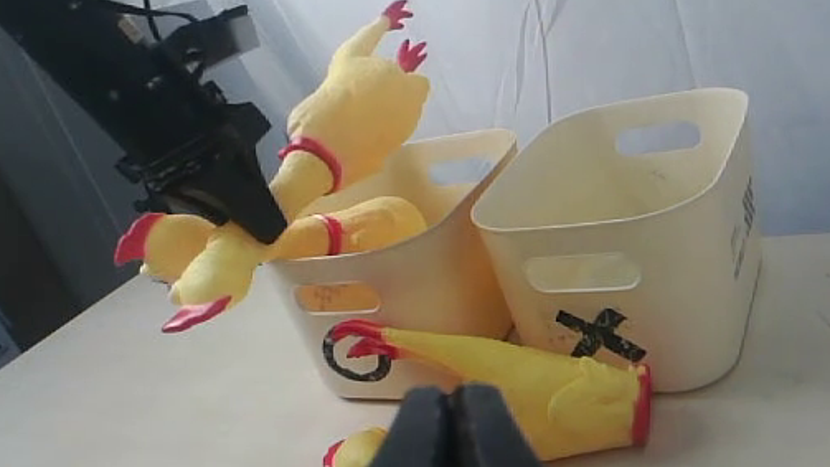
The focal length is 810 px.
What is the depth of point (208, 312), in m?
0.482
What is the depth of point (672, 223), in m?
0.499
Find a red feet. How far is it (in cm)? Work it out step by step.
Position in the image: (132, 241)
Opposite edges: (124, 263), (148, 214)
Size in the image = √((148 − 124)² + (263 − 214)²) = 55 px
Actual size ≈ 3.7 cm
Distance = focal length × actual size / size in the image = 810 × 3.7 / 55 = 54.5 cm
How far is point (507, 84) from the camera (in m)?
0.928
